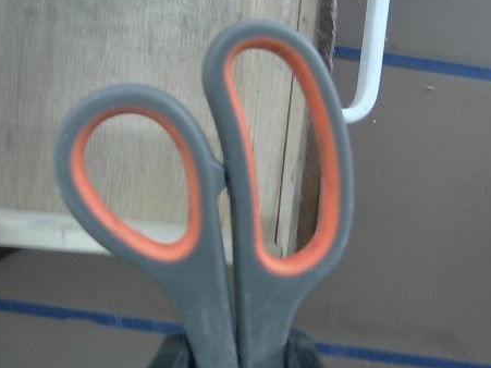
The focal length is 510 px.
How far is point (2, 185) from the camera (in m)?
0.29
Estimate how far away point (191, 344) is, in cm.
14.4
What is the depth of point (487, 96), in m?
0.41
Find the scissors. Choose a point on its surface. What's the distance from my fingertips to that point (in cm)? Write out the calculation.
Where the fingertips would meet: at (232, 361), depth ~ 16.0 cm
Scissors: at (237, 338), depth ~ 14.6 cm
Forward = object depth - fingertip depth = 14.6 - 16.0 = -1.4 cm
Right of the fingertips ~ 0.0 cm
Down from the fingertips ~ -1.2 cm
Total distance = sqrt(forward**2 + right**2 + down**2) = sqrt((-1.4)**2 + 0.0**2 + (-1.2)**2) = 1.8 cm
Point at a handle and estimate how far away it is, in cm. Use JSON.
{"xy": [188, 267], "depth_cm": 13.8}
